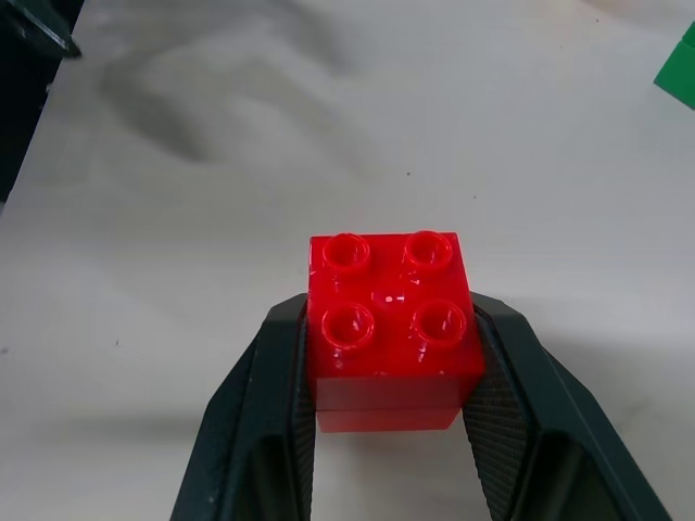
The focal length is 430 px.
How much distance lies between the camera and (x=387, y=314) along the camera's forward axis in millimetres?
77

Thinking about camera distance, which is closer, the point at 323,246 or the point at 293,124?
the point at 323,246

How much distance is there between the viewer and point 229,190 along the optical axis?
157 mm

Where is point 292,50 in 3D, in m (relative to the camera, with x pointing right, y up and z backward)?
(-0.023, 0.096, -0.194)

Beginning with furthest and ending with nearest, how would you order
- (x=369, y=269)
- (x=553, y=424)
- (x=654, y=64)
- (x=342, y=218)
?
(x=654, y=64), (x=342, y=218), (x=369, y=269), (x=553, y=424)

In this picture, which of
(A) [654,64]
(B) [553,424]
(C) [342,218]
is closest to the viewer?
(B) [553,424]

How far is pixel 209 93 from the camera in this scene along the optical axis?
0.602ft

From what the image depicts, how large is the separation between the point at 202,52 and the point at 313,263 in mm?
161

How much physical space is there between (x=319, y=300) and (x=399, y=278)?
0.015m

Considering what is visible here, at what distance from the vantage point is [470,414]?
0.267 ft

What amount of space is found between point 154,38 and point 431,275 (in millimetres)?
197

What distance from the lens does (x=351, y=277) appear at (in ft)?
0.263

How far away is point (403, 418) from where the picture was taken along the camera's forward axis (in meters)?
0.091

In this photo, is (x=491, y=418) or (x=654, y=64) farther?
(x=654, y=64)

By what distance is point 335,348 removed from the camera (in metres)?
0.072

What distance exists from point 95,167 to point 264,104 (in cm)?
7.2

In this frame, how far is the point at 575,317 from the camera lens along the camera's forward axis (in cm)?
12.4

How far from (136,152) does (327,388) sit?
5.48 inches

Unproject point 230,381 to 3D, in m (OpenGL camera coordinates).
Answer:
(-0.017, -0.019, -0.067)

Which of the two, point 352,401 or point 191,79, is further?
point 191,79

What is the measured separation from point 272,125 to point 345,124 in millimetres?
30

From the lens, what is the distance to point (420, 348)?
7.3 cm

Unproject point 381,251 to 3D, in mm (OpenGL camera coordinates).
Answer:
(8, 2, -83)
